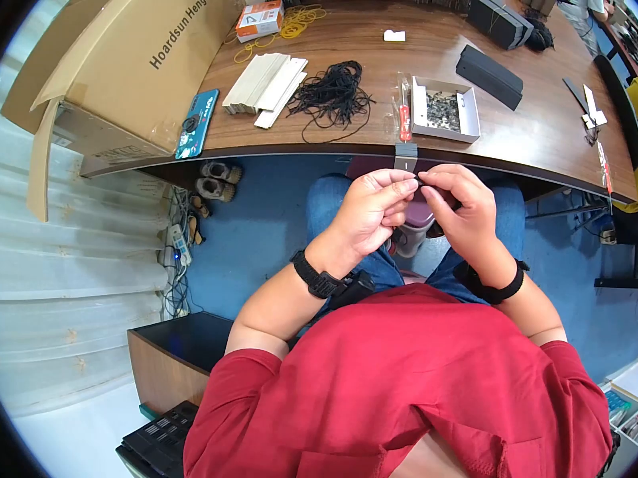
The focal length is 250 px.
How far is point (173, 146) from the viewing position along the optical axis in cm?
42.1

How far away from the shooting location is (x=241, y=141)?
0.40 meters

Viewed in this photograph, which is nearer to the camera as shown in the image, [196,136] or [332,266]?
[332,266]

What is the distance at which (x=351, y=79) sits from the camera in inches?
13.54

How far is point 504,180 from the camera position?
1.294 ft

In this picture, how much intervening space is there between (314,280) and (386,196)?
5.18 inches

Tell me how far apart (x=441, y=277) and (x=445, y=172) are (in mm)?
329

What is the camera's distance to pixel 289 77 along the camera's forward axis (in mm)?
374

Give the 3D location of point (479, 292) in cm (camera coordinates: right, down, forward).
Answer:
(22.6, 7.8, 29.0)

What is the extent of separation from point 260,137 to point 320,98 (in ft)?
0.39

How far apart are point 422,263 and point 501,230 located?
653 millimetres

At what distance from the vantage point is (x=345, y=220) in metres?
0.27

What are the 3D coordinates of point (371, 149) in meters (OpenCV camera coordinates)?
(0.078, -0.135, 0.349)

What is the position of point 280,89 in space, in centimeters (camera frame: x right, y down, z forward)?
(-7.2, -26.3, 37.5)

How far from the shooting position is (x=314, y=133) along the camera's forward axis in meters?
0.36

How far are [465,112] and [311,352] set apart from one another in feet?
1.32

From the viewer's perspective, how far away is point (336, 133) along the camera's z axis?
35.5 cm

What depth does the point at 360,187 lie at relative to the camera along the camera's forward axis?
276mm

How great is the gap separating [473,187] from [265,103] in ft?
1.17
